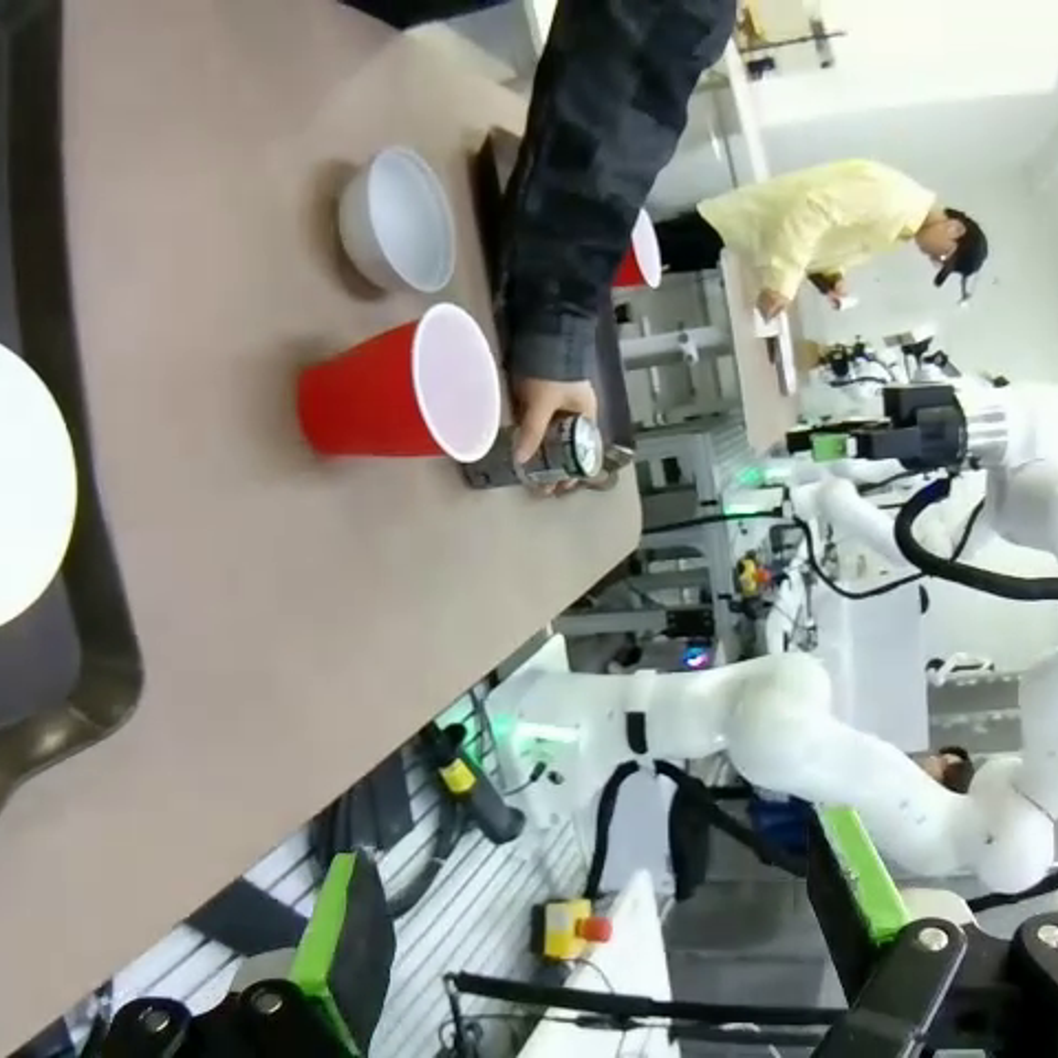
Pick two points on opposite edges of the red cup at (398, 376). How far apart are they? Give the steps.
Actual span ~ 8.7 cm
Edges: (398, 327), (398, 455)
Span in the image = 455 - 327 = 128 px
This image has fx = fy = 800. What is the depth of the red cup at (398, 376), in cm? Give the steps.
Distance from the camera = focal length * actual span / span in the image = 800 * 8.7 / 128 = 54.4 cm
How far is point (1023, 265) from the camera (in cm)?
384.9
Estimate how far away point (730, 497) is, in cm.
274.1
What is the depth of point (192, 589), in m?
0.459
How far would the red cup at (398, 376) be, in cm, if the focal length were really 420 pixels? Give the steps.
Distance from the camera = focal length * actual span / span in the image = 420 * 8.7 / 128 = 28.5 cm
